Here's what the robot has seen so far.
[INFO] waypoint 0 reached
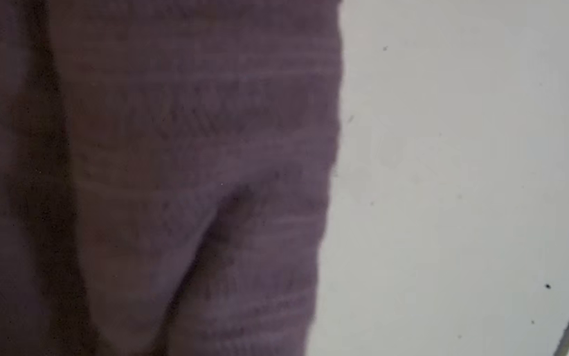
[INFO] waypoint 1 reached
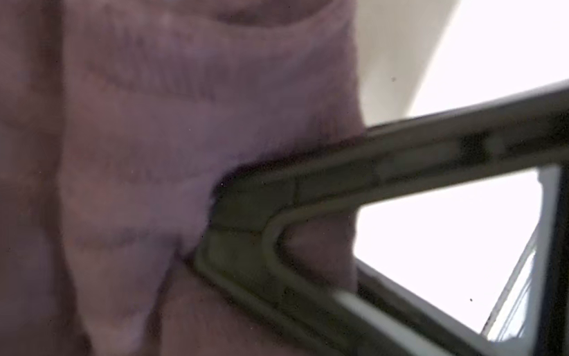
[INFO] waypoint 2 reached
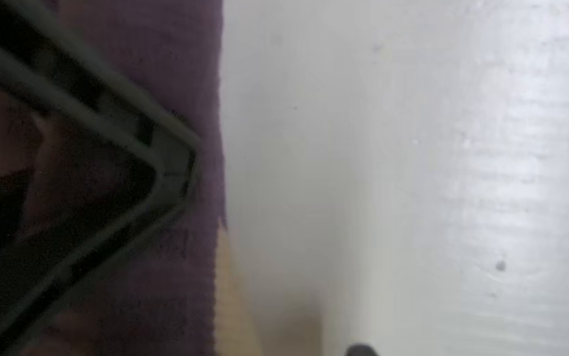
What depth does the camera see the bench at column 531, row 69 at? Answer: Approx. 4 inches
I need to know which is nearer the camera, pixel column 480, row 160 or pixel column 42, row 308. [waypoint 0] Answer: Pixel column 42, row 308
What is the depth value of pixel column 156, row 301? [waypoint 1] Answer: Approx. 3 inches
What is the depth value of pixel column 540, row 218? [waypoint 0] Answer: Approx. 7 inches
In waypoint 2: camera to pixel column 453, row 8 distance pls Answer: Approx. 4 inches
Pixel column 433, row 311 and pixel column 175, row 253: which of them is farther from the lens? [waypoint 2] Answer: Pixel column 433, row 311
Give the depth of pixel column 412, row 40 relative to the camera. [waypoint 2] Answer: Approx. 4 inches
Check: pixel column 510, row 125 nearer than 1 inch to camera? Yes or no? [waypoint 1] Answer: No
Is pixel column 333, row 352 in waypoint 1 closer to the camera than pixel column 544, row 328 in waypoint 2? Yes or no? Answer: Yes
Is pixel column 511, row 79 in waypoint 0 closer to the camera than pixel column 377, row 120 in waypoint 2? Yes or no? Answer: No
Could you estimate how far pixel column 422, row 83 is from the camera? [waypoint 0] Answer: Approx. 5 inches
